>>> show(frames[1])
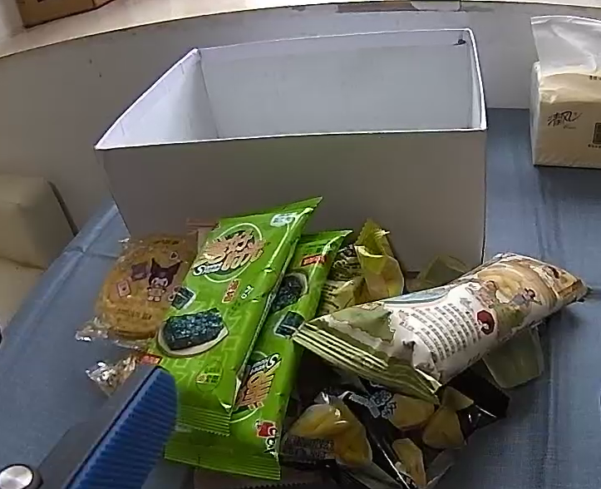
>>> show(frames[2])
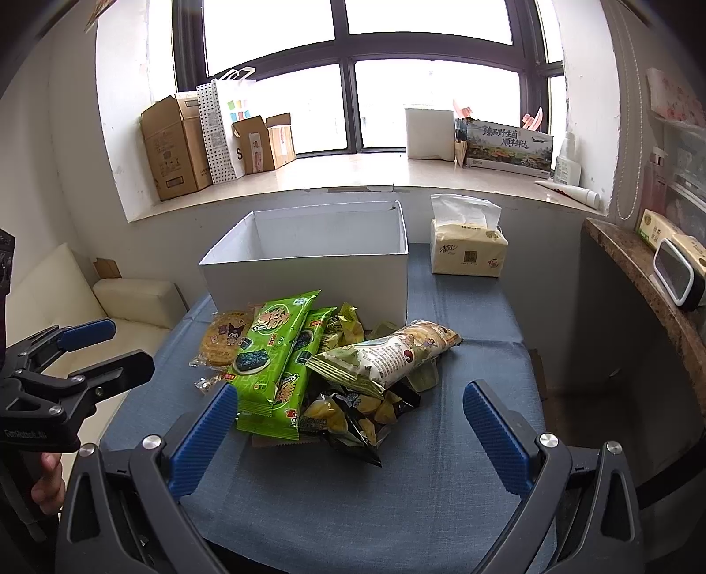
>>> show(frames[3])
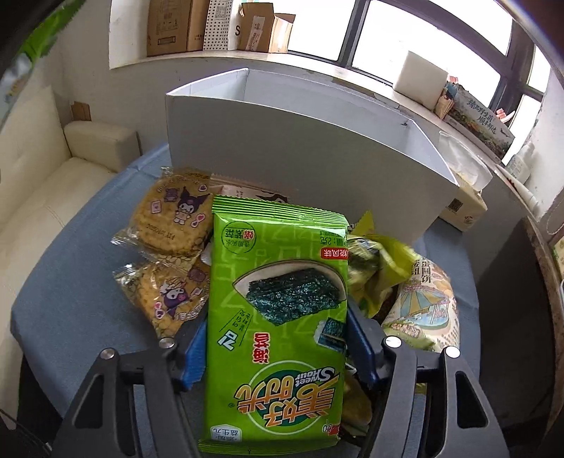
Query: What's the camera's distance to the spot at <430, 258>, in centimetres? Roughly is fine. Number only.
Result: 24
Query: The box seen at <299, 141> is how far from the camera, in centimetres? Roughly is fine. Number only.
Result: 16
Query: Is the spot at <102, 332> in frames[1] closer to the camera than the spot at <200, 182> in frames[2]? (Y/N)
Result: Y
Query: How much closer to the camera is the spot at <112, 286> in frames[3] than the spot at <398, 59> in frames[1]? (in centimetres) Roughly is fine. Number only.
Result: 31
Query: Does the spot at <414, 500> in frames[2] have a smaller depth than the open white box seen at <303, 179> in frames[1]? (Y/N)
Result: Y
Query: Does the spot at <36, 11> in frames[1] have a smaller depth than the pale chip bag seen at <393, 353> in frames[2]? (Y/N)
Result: N
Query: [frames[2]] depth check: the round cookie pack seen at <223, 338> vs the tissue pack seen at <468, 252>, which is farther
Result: tissue pack
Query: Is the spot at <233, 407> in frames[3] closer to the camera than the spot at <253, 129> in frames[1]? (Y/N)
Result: Y
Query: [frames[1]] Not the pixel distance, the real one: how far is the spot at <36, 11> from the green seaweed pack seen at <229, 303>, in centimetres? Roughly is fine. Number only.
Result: 95
